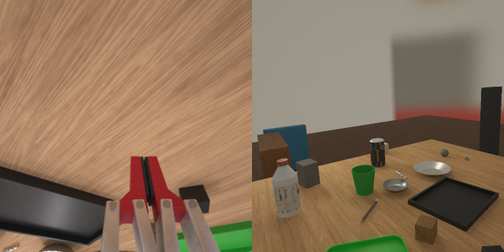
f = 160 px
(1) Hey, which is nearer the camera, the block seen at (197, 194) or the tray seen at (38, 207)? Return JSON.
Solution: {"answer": "block"}
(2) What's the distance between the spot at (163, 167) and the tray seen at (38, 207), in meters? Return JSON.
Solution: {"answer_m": 0.215}
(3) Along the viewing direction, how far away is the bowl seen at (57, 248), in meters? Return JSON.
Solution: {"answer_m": 0.352}
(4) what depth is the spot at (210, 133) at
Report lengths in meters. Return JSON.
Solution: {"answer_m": 0.170}
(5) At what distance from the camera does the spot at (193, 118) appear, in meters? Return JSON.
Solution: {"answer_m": 0.157}
